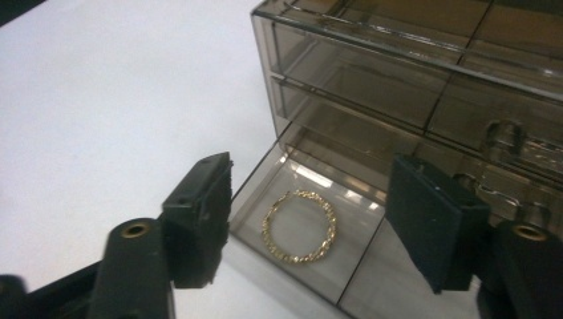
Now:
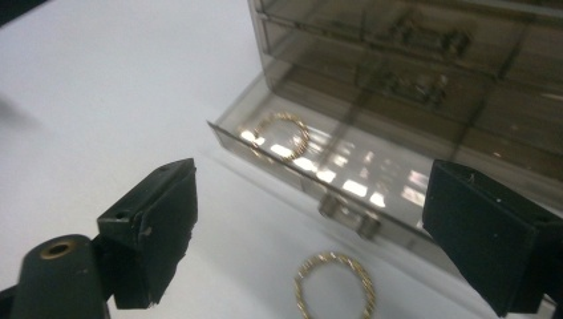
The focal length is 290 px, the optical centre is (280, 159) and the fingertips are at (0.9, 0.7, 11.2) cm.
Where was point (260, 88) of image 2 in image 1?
[273, 155]
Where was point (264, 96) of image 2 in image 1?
[277, 162]
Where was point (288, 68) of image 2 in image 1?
[300, 130]
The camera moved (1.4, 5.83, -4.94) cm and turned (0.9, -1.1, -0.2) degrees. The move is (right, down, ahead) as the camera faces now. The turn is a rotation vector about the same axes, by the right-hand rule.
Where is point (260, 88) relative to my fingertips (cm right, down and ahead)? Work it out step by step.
Match in image 1: (273, 155)
Lens distortion: small
Without the rotation = (273, 155) rotated by (-0.9, 1.1, 0.2) degrees = (279, 160)
Shift in y = 160 - 88 = 72 px
Pixels from centre = 160 - 159 = 1 px
Depth = (focal length · move down - pixels from centre · move ahead) / shift = (290 · 5.83 - 1 · (-4.94)) / 72 = (1690.7 - (-4.94)) / 72 = 1695.64 / 72 = 23.6 cm
Right of the camera = (x - centre x) · depth / focal length = (260 - 280) · 23.6 / 290 = -1.6 cm
Down from the camera = (y - centre y) · depth / focal length = (88 - 159) · 23.6 / 290 = -5.8 cm
From the fingertips = (right, down, depth) - fingertips = (-1.6, -5.8, 23.6) - (0.9, 0.7, 11.2) = (-2.5, -6.5, 12.4) cm
Is that point where the fingertips would close? no
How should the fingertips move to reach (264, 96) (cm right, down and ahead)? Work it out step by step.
Match in image 1: (277, 162)
Lens distortion: small
Without the rotation = (277, 162) rotated by (-0.9, 1.1, 0.2) degrees = (283, 167)
Shift in y = 167 - 96 = 71 px
Pixels from centre = 167 - 159 = 8 px
Depth = (focal length · move down - pixels from centre · move ahead) / shift = (290 · 5.83 - 8 · (-4.94)) / 71 = (1690.7 - (-39.52)) / 71 = 1730.22 / 71 = 24.4 cm
Right of the camera = (x - centre x) · depth / focal length = (264 - 280) · 24.4 / 290 = -1.3 cm
Down from the camera = (y - centre y) · depth / focal length = (96 - 159) · 24.4 / 290 = -5.3 cm
From the fingertips = (right, down, depth) - fingertips = (-1.3, -5.3, 24.4) - (0.9, 0.7, 11.2) = (-2.2, -6.0, 13.2) cm
Is that point where the fingertips would close? no
